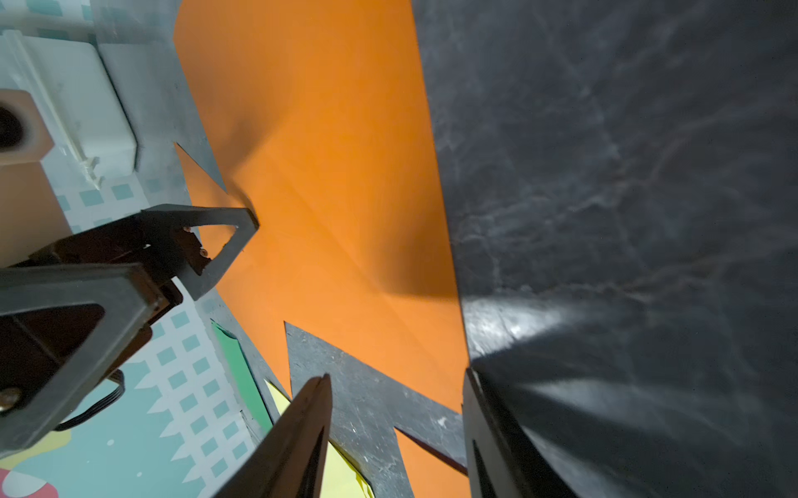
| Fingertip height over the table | 2.1 centimetres. |
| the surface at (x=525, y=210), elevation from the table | 0.0 centimetres. |
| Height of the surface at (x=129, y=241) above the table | 6.3 centimetres. |
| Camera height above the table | 6.7 centimetres. |
